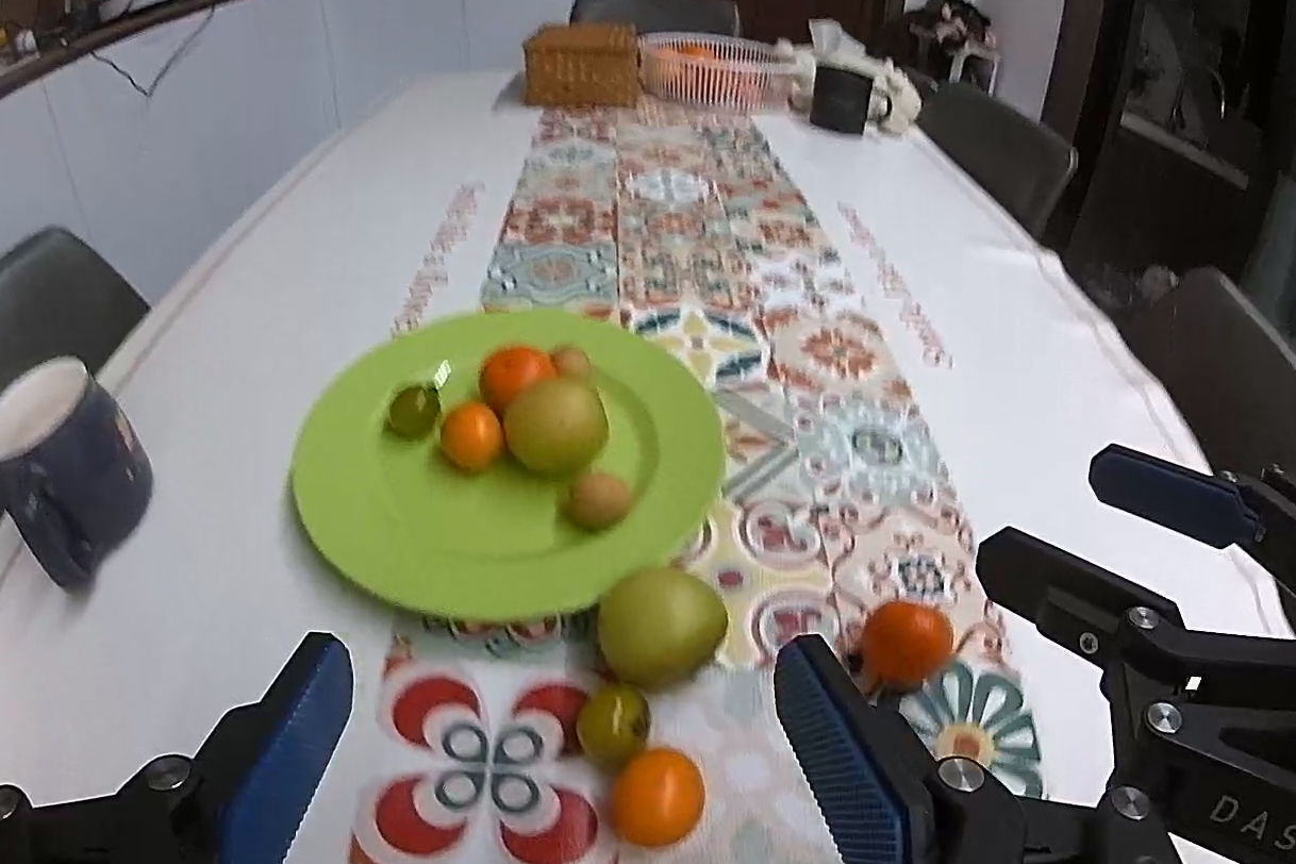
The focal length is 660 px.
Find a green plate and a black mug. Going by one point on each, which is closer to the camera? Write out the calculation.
Green plate: at (431, 536), depth ≈ 29.6 cm
Black mug: at (70, 464), depth ≈ 25.4 cm
Compare the depths: 25.4 < 29.6
Closer: black mug
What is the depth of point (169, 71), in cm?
93.6
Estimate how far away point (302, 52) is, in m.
1.437
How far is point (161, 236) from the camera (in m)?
1.038
